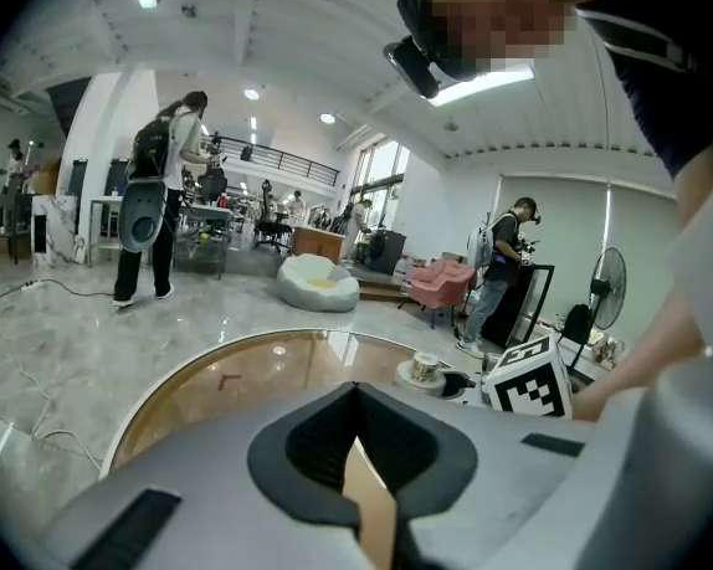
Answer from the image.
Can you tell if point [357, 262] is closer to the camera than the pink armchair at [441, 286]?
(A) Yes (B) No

(B)

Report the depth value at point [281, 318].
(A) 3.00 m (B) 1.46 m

(B)

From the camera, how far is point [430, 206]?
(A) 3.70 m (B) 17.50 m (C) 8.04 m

(A)

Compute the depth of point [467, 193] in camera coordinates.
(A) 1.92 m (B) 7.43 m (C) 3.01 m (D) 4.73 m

(C)

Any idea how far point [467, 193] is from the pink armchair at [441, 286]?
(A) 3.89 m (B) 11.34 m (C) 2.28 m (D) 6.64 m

(C)

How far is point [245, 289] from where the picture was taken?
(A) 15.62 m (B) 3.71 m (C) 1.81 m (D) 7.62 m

(C)

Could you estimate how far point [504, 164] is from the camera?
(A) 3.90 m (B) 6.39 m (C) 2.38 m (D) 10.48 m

(C)

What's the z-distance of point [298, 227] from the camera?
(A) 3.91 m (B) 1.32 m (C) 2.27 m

(C)

